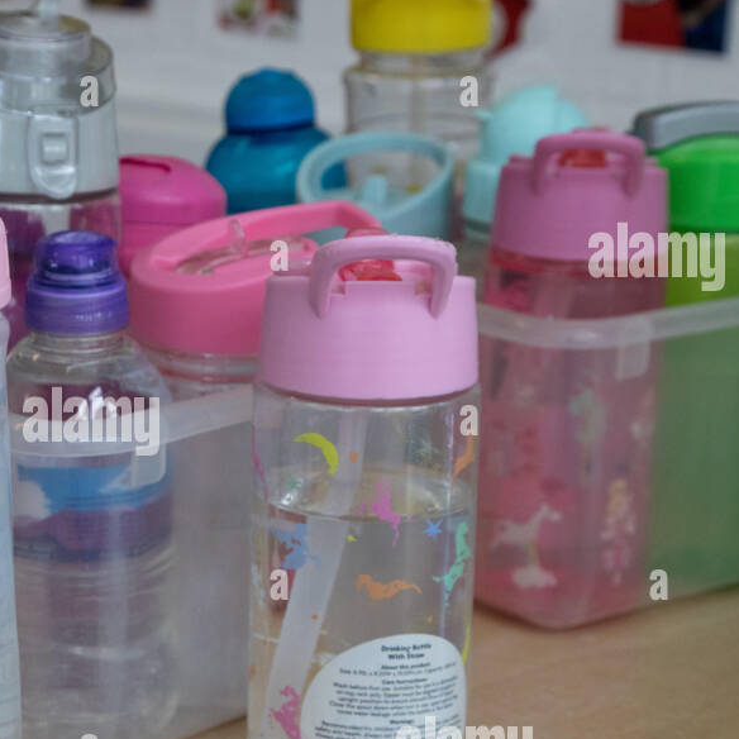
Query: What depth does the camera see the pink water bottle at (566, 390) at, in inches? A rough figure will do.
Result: roughly 36 inches
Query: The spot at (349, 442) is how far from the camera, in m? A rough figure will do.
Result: roughly 0.78 metres
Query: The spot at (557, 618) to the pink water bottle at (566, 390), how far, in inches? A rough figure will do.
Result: roughly 3 inches
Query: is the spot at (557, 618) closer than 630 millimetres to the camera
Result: nope
